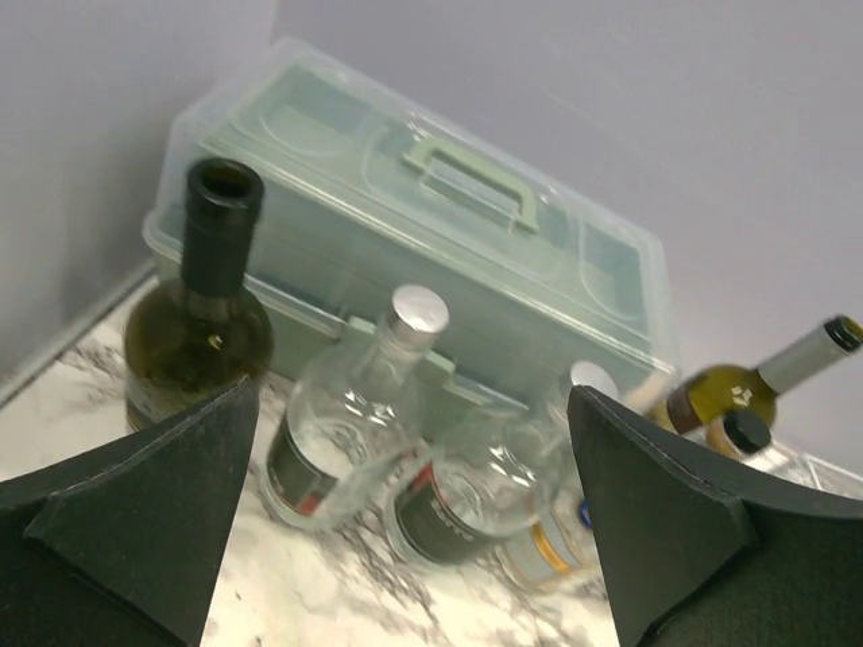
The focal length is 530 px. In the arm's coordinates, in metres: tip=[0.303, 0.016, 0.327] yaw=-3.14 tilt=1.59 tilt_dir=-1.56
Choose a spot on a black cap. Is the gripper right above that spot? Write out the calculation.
Black cap: pixel (747, 430)
Spot straight below the gripper: (236, 628)
Gap right in the picture ≈ 0.239 m
Gap up in the picture ≈ 0.077 m
Picture right, in the arm's axes = (cos(yaw), sin(yaw)) = (cos(-3.14), sin(-3.14)) = (-1.000, -0.002)
Picture up, in the arm's axes = (-sin(yaw), cos(yaw)) = (0.002, -1.000)
Move = gap right * picture right + gap up * picture up = 0.239 * (-1.000, -0.002) + 0.077 * (0.002, -1.000) = (-0.239, -0.077) m
New position = tip + move = (0.303, 0.016) + (-0.239, -0.077) = (0.064, -0.061) m
Length of the move = sqrt((-0.239)^2 + (-0.077)^2) = 0.251 m
Lined up (within 0.02 m)? 0.251 >= 0.02, so no
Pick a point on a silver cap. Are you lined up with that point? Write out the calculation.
Silver cap: pixel (418, 317)
Spot straight below the gripper: (236, 628)
Gap right in the picture ≈ 0.033 m
Gap up in the picture ≈ 0.107 m
Picture right, in the arm's axes = (cos(yaw), sin(yaw)) = (cos(-3.14), sin(-3.14)) = (-1.000, -0.002)
Picture up, in the arm's axes = (-sin(yaw), cos(yaw)) = (0.002, -1.000)
Move = gap right * picture right + gap up * picture up = 0.033 * (-1.000, -0.002) + 0.107 * (0.002, -1.000) = (-0.033, -0.107) m
New position = tip + move = (0.303, 0.016) + (-0.033, -0.107) = (0.270, -0.091) m
Length of the move = sqrt((-0.033)^2 + (-0.107)^2) = 0.112 m
Lined up (within 0.02 m)? 0.112 >= 0.02, so no
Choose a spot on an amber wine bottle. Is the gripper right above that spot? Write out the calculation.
Amber wine bottle: pixel (198, 333)
Spot straight below the gripper: (236, 628)
Gap right in the picture ≈ -0.069 m
Gap up in the picture ≈ 0.082 m
Picture right, in the arm's axes = (cos(yaw), sin(yaw)) = (cos(-3.14), sin(-3.14)) = (-1.000, -0.002)
Picture up, in the arm's axes = (-sin(yaw), cos(yaw)) = (0.002, -1.000)
Move = gap right * picture right + gap up * picture up = -0.069 * (-1.000, -0.002) + 0.082 * (0.002, -1.000) = (0.069, -0.082) m
New position = tip + move = (0.303, 0.016) + (0.069, -0.082) = (0.372, -0.066) m
Length of the move = sqrt(0.069^2 + (-0.082)^2) = 0.107 m
Lined up (within 0.02 m)? 0.107 >= 0.02, so no
